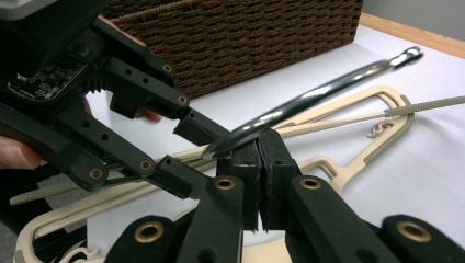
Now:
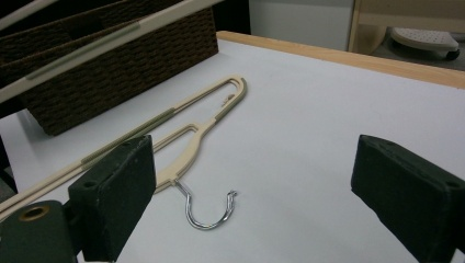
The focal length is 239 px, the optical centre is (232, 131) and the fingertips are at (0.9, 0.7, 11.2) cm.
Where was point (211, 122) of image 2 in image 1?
[358, 167]
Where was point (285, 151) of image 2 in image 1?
out of view
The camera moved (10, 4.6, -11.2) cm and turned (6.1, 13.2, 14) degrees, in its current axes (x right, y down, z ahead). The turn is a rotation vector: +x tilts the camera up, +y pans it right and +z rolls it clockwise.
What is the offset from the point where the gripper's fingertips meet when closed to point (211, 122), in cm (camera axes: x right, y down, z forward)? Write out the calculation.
Match in image 1: (358, 167)
Lens distortion: small
With the camera's turn undone = (358, 167) rotated by (-6.1, -13.2, -14) degrees = (303, 166)
Parallax in x = 303 − 211 = 92 px
Pixels from centre = 303 − 232 = 71 px
Depth = (focal length × move right − pixels from centre × move ahead) / parallax = (239 × 10 − 71 × (-11.2)) / 92 = (2390 − (-795.2)) / 92 = 3185.2 / 92 = 34.6 cm
Right of the camera = (x − centre x) × depth / focal length = (211 − 232) × 34.6 / 239 = -3.0 cm
Down from the camera = (y − centre y) × depth / focal length = (122 − 131) × 34.6 / 239 = -1.3 cm
Offset = (right, down, depth) − fingertips = (-3.0, -1.3, 34.6) − (0.9, 0.7, 11.2) = (-3.9, -2.0, 23.4) cm
Would the fingertips close on that exact spot? no
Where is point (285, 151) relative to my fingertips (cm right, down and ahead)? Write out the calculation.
Match in image 1: out of view, so can't triangulate
Estimated depth ≈ 28.6 cm
Right of the camera = (x − centre x) × depth / focal length = (285 − 232) × 28.6 / 239 = 6.3 cm
Down from the camera = (y − centre y) × depth / focal length = (151 − 131) × 28.6 / 239 = 2.4 cm
Offset = (right, down, depth) − fingertips = (6.3, 2.4, 28.6) − (0.9, 0.7, 11.2) = (5.4, 1.7, 17.4) cm
Would the fingertips close on that exact spot? no
